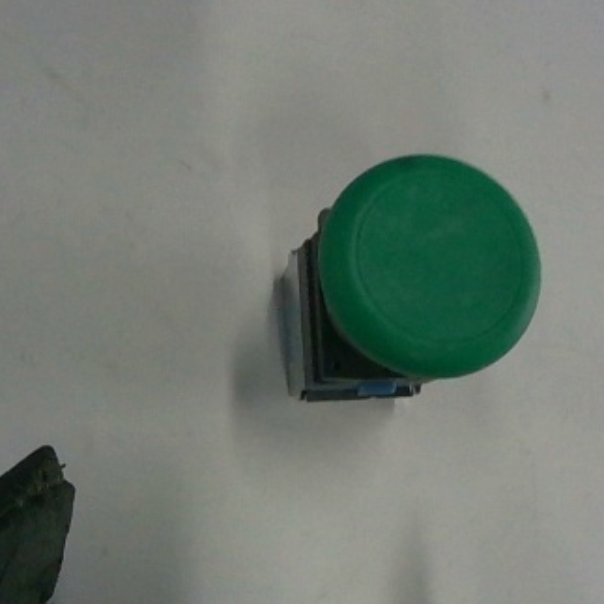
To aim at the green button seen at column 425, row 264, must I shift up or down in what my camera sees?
up

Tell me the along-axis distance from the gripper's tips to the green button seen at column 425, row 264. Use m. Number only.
0.03

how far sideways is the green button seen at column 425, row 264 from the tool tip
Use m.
right: 0.01

